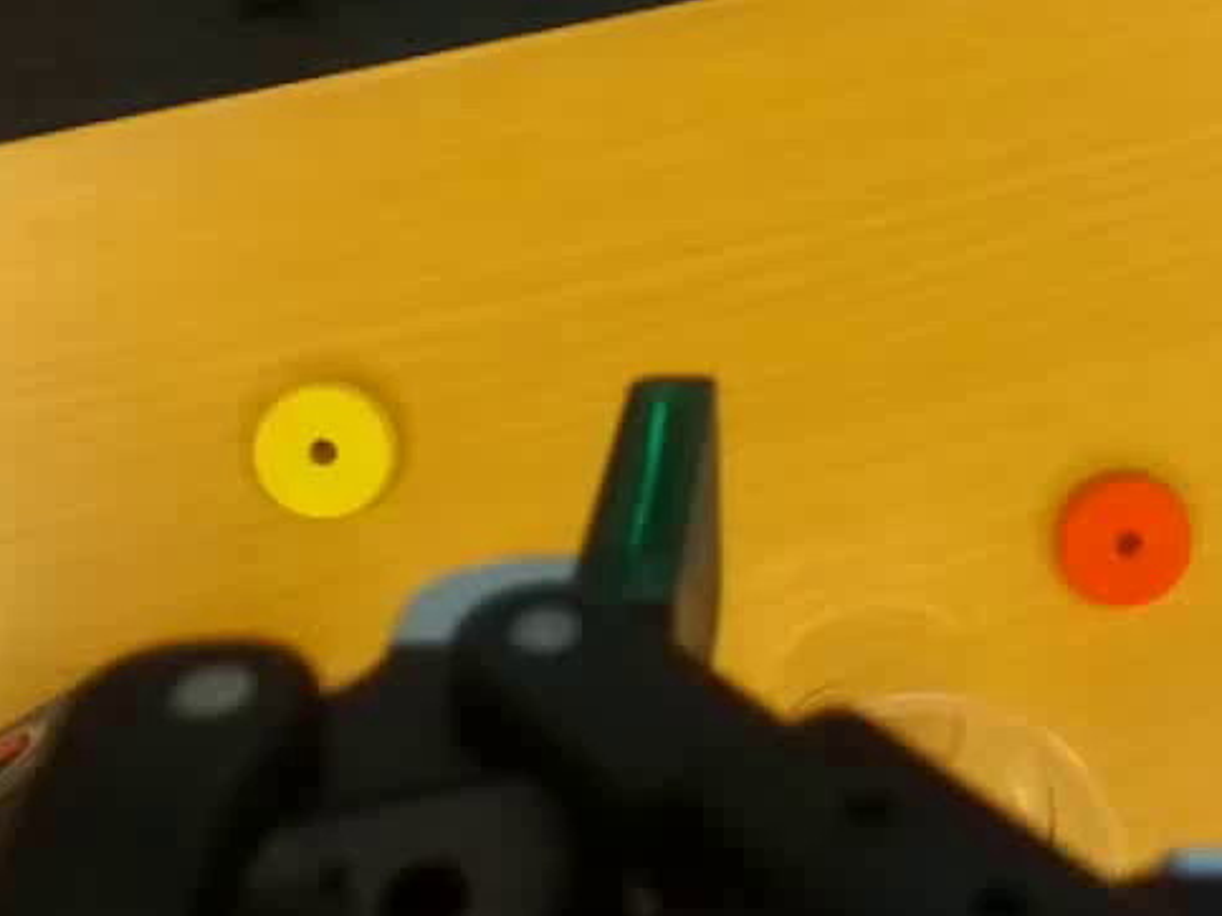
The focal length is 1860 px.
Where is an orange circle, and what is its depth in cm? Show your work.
Location: (1119, 525)
Opposite edges: (1124, 471), (1124, 606)
Size in pixels = 606 − 471 = 135 px
Actual size ≈ 3.7 cm
Depth = focal length × actual size ÷ size in pixels = 1860 × 3.7 ÷ 135 = 51.0 cm
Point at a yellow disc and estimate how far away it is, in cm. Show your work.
Location: (330, 449)
Opposite edges: (254, 451), (395, 451)
Size in pixels = 395 − 254 = 141 px
Actual size ≈ 3.8 cm
Depth = focal length × actual size ÷ size in pixels = 1860 × 3.8 ÷ 141 = 50.1 cm
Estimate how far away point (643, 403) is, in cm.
14.9
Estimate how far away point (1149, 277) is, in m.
0.511
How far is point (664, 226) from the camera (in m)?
0.501
